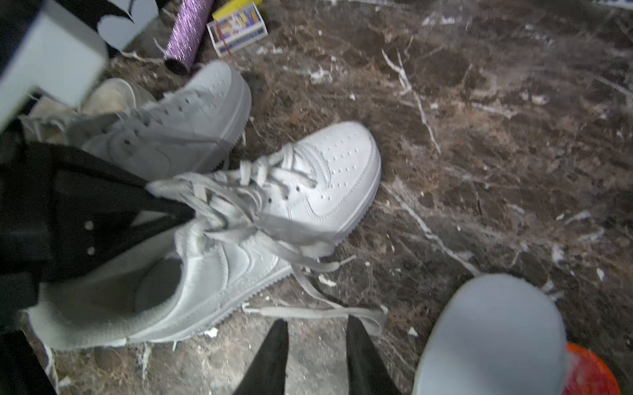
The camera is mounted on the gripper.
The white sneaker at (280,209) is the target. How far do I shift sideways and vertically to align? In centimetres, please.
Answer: Left by 2.8 cm / up by 0.3 cm.
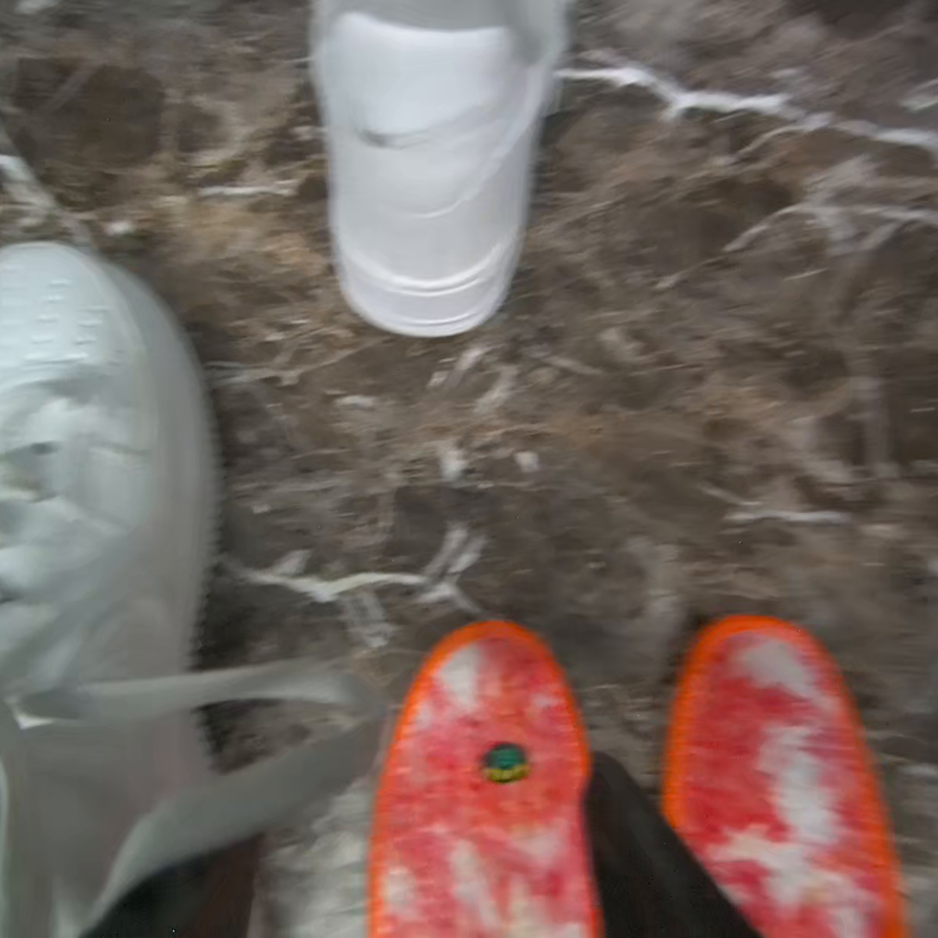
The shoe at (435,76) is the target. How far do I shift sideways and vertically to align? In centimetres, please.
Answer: Right by 0.2 cm / up by 11.3 cm.
